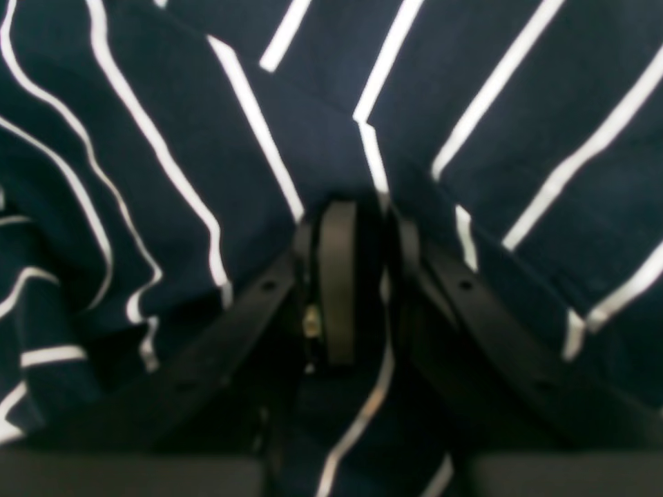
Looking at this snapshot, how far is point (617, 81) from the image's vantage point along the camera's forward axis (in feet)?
0.281

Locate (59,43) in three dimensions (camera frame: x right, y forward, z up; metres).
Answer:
(-0.079, 0.117, 0.060)

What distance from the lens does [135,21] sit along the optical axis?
11.2cm

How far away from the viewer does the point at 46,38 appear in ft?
0.386

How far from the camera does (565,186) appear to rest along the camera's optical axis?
9.5 cm

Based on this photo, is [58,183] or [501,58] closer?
[501,58]

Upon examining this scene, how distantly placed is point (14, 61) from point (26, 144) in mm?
24

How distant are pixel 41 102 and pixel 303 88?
82mm

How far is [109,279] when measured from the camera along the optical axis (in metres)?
0.135

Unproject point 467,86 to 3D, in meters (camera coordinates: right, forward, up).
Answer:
(0.036, 0.096, 0.042)

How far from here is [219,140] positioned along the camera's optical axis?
0.382 ft

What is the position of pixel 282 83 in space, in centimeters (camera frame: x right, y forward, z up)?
(-1.4, 10.9, 4.7)

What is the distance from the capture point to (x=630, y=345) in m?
0.098

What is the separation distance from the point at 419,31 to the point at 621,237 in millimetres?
76

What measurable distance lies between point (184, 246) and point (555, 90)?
0.384ft

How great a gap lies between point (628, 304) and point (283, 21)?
12.3 centimetres

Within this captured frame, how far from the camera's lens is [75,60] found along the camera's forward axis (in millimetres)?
118

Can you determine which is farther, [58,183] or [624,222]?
[58,183]

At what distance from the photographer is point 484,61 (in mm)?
93

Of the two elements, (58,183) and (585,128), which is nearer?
(585,128)

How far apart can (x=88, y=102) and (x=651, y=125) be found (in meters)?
0.157
